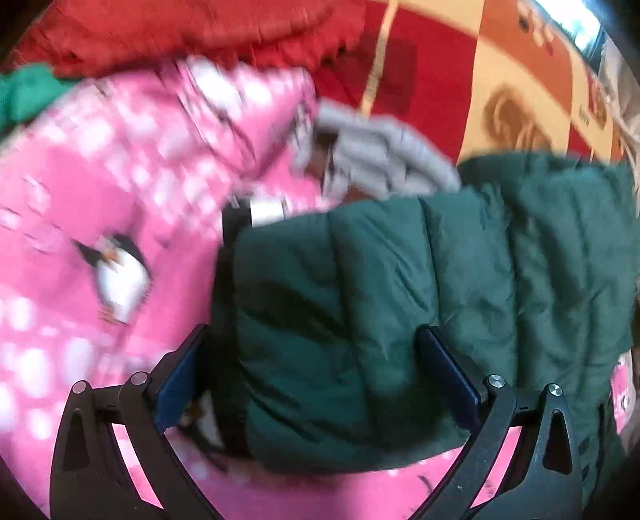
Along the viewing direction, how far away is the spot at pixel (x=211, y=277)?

~13.2 cm.

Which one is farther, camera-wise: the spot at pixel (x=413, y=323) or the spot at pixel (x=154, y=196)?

The spot at pixel (x=154, y=196).

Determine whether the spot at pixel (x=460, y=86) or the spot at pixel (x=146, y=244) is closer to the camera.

The spot at pixel (x=146, y=244).

